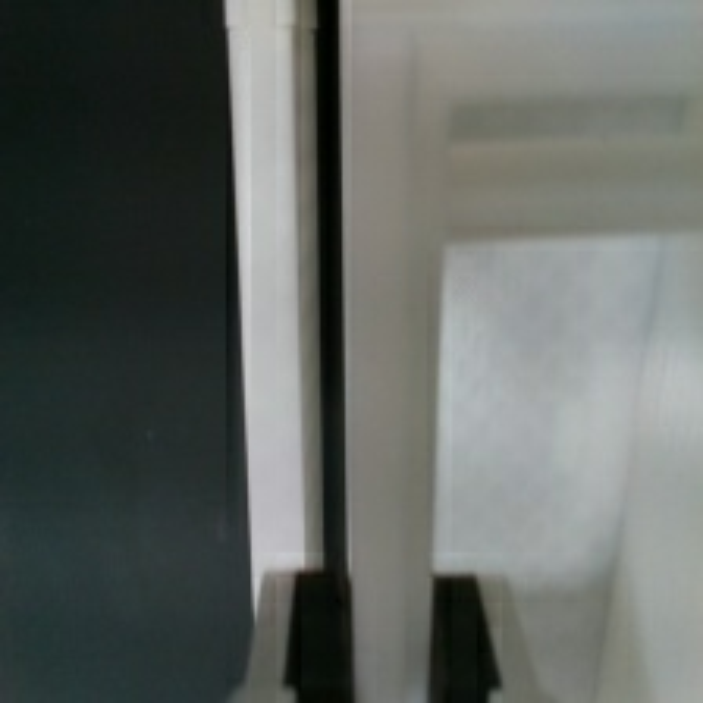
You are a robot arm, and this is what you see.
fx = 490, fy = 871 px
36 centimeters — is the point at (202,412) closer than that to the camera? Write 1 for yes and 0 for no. 1
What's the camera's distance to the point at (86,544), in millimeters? 230
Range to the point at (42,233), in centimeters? 20.5
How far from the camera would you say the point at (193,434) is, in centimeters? 21.2
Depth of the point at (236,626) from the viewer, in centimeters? 22.5
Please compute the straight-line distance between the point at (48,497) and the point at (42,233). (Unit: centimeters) 7.0
